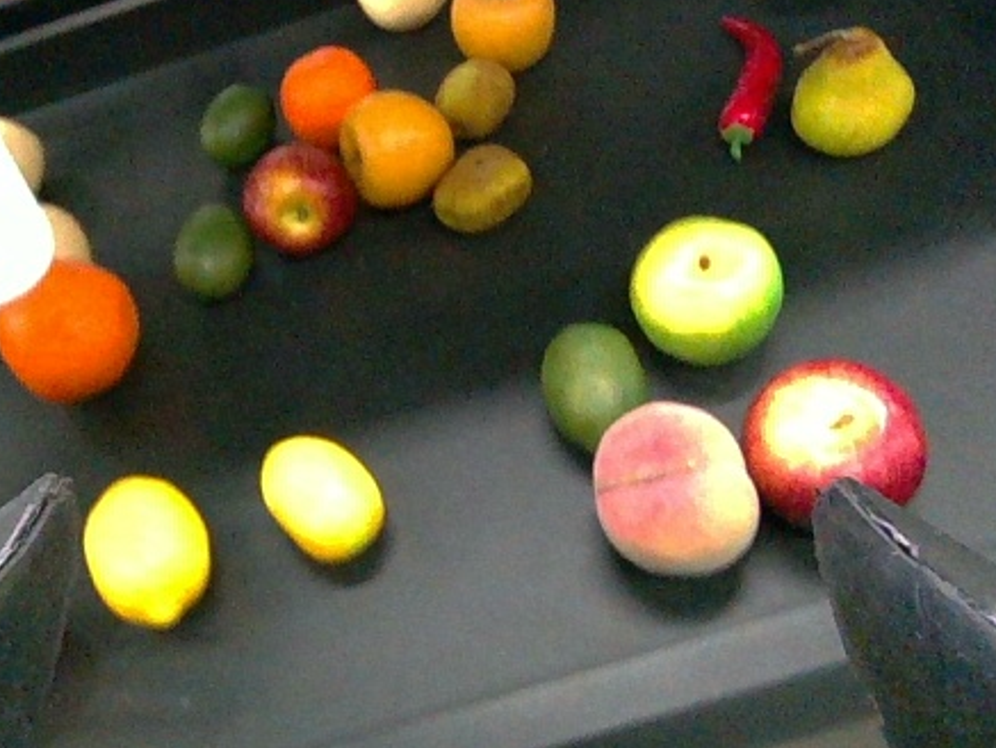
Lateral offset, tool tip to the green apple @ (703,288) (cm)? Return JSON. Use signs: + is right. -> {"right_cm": 17.4}
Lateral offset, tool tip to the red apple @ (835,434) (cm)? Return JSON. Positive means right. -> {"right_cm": 20.8}
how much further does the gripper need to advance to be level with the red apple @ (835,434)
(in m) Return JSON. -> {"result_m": 0.257}
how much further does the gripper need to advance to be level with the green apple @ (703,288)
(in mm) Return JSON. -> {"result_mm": 356}
